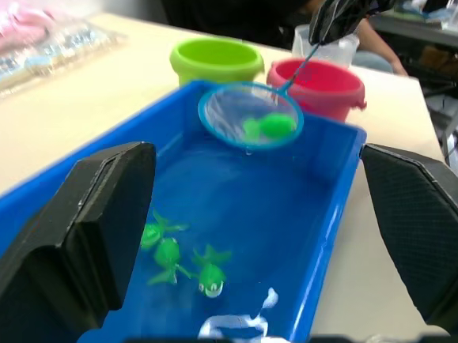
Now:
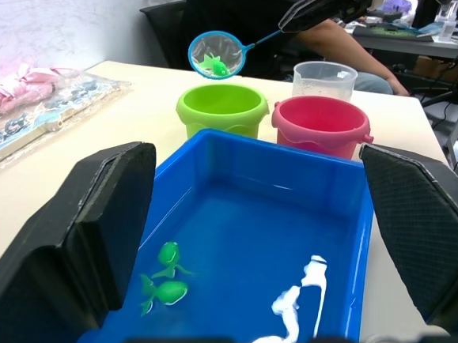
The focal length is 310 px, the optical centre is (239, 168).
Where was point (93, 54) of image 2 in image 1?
[92, 3]
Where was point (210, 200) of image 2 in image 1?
[197, 153]
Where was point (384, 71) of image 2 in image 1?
[389, 53]
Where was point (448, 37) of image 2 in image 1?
[457, 25]
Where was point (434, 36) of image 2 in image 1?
[443, 22]
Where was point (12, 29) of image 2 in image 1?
out of view
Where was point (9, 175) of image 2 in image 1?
out of view
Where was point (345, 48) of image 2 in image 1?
hidden
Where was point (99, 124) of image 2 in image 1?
[91, 73]
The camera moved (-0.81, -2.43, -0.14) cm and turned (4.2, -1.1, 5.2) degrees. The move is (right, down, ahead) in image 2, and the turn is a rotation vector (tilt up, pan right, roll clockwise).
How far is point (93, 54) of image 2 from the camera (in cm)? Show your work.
Match in image 1: (92, 3)
Lens distortion: small
Corrected for the turn = (92, 3) rotated by (-4.2, 1.1, -5.2) degrees = (91, 45)
Shift in y = 45 - 54 = -9 px, too small to triangulate
Estimated depth ≈ 82.6 cm
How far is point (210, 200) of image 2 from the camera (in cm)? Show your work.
Match in image 1: (197, 153)
Lens distortion: small
Corrected for the turn = (197, 153) rotated by (-4.2, 1.1, -5.2) degrees = (203, 179)
Shift in y = 179 - 200 = -21 px
Pixels from centre = 179 - 168 = 11 px
Depth = (focal length × move down - pixels from centre × move ahead) / shift = (310 × (-2.43) - 11 × (-0.14)) / (-21) = (-753.3 - (-1.54)) / (-21) = -751.76 / (-21) = 35.8 cm
